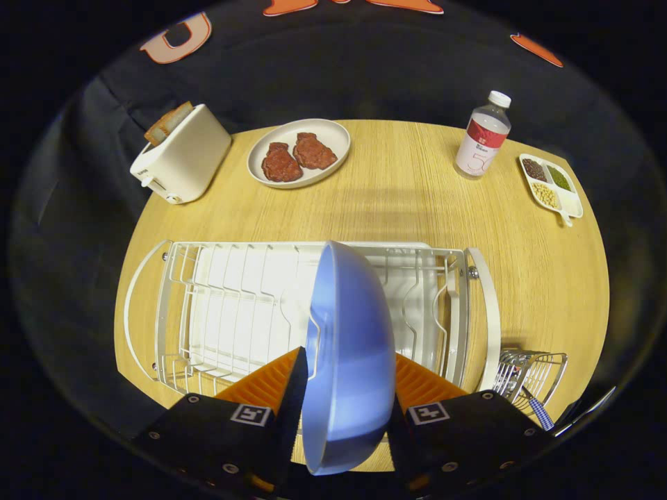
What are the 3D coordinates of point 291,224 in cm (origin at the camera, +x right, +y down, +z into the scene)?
(-6.4, -4.4, 34.0)

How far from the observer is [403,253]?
248mm

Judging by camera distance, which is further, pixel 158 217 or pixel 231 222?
pixel 158 217

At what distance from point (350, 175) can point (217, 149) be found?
0.306 m

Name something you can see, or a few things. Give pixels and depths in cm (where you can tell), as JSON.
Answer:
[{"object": "wire basket", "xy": [531, 378]}, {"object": "wooden table", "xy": [401, 194], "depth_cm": 32.8}, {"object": "divided tray", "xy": [551, 182]}, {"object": "bottle", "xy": [483, 135], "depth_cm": 22.2}, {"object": "white dish rack", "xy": [221, 306], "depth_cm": 30.0}, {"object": "blue plate", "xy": [349, 354]}]

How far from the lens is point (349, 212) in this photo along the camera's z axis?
331mm

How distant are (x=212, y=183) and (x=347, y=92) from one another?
0.378 metres

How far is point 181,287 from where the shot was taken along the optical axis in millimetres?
332

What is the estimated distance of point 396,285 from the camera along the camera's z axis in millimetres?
271

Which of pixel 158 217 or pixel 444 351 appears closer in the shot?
pixel 444 351

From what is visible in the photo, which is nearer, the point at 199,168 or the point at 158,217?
the point at 199,168

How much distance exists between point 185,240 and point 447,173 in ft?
1.624

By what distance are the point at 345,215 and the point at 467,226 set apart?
7.16 inches

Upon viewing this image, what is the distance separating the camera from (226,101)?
0.442 metres

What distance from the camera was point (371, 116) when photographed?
45.4 cm

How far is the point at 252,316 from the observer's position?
0.936ft

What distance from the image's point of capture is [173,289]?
335 millimetres

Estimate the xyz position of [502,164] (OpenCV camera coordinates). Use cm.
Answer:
(32.1, -19.4, 31.7)
